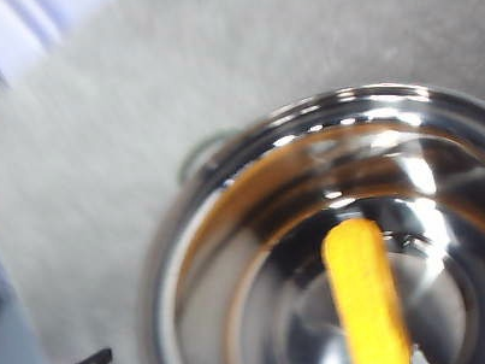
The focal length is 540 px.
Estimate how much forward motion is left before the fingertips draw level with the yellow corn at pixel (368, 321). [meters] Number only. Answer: 0.175
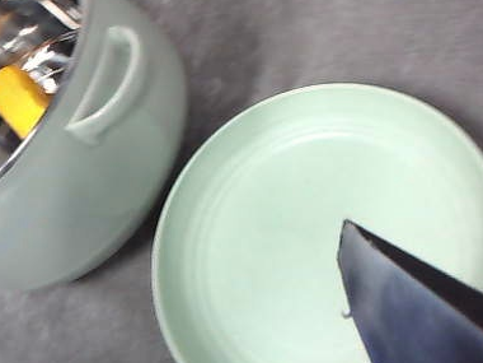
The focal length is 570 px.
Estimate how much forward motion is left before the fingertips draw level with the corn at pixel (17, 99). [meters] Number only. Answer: 0.297
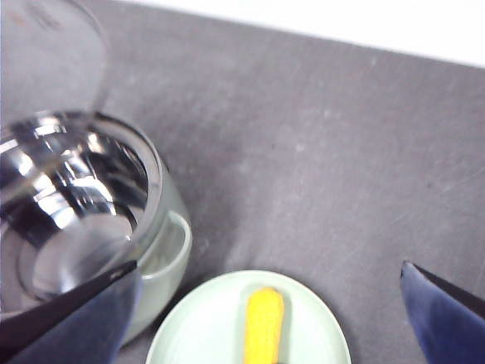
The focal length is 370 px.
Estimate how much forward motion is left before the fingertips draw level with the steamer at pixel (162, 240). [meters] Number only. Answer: 0.187
